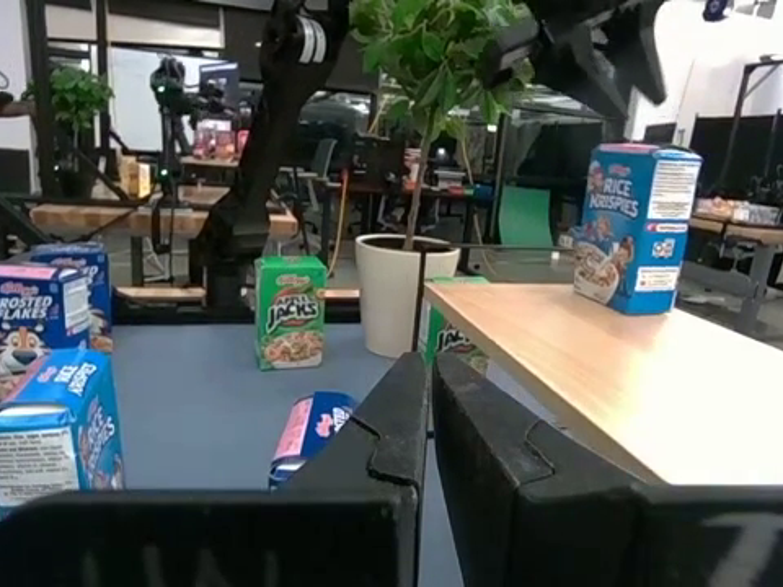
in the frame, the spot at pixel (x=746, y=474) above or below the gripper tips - below
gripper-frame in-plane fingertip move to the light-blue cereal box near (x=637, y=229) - 16.3 centimetres to the right and 3.2 centimetres down
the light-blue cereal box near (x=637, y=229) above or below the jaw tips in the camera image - above
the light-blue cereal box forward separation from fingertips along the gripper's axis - 27.5 centimetres
